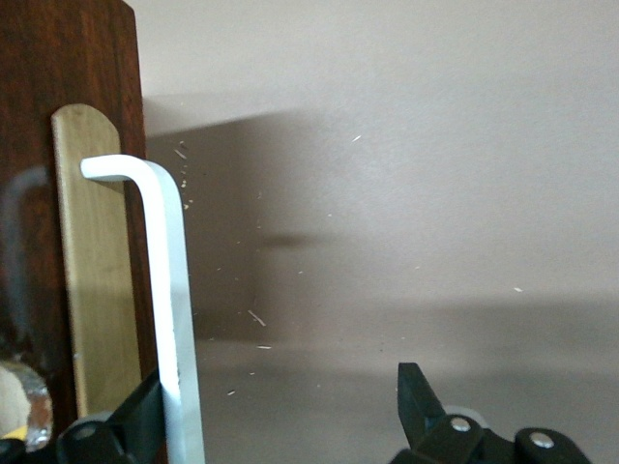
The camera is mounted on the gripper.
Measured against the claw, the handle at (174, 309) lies left.
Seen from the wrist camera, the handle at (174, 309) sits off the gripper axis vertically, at 3.9 centimetres up.
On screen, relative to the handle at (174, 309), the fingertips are lower.
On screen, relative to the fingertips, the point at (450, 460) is lower.
